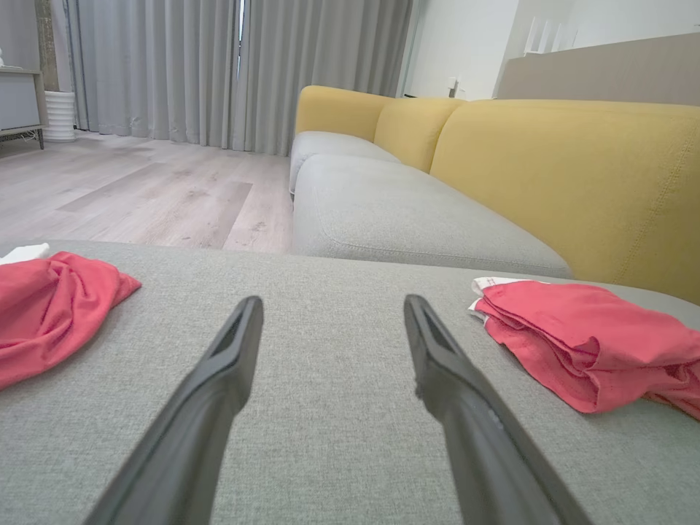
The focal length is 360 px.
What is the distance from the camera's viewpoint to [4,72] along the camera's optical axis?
187.5 centimetres

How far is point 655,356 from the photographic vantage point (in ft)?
0.811

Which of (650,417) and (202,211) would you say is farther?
(202,211)

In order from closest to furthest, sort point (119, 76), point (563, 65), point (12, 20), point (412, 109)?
point (563, 65)
point (412, 109)
point (12, 20)
point (119, 76)

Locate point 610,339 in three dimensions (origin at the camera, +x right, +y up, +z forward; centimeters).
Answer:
(19.0, -5.6, 26.2)

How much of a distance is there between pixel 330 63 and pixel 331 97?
93.2cm

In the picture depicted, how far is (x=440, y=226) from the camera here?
760 millimetres

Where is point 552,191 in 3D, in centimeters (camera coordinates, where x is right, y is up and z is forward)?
(50.6, 17.8, 91.9)

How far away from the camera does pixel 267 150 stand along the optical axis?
3574mm

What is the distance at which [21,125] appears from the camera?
2.075 meters

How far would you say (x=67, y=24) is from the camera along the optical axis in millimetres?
2887

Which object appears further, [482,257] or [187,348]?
[482,257]

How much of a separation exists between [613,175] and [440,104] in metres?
1.189

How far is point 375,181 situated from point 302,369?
33.57 inches

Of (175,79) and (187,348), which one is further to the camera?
(175,79)

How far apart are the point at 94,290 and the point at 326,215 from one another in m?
0.541

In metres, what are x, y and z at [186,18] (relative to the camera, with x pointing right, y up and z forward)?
(-1.416, 2.119, 3.044)

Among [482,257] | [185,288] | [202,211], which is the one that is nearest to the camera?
[185,288]

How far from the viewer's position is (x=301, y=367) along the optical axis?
25.4cm

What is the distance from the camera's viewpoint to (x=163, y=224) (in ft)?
4.751

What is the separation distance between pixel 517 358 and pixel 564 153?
78.9 centimetres

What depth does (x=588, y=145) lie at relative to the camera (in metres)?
0.836

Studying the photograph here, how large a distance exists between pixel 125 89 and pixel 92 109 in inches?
14.27
